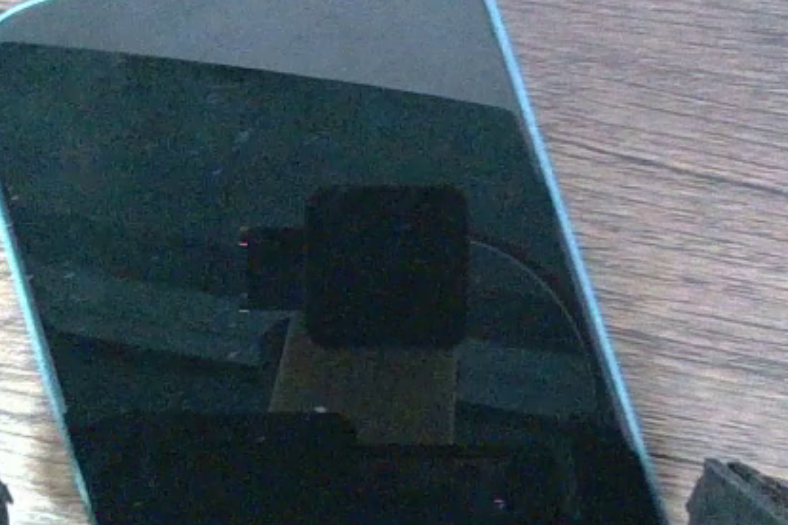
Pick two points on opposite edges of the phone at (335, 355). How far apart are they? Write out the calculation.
Actual span ≈ 7.3 cm
Edges: (70, 443), (585, 274)
Span in pixels = √((585 - 70)² + (443 - 274)²) = 542 px
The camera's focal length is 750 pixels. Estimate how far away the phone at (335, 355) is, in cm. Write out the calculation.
Distance = focal length · actual span / span in pixels = 750 · 7.3 / 542 = 10.1 cm
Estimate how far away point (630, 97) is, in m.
0.105
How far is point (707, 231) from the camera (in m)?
0.104
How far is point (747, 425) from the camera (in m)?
0.104
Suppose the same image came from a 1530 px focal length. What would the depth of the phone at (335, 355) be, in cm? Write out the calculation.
Distance = focal length · actual span / span in pixels = 1530 · 7.3 / 542 = 20.6 cm
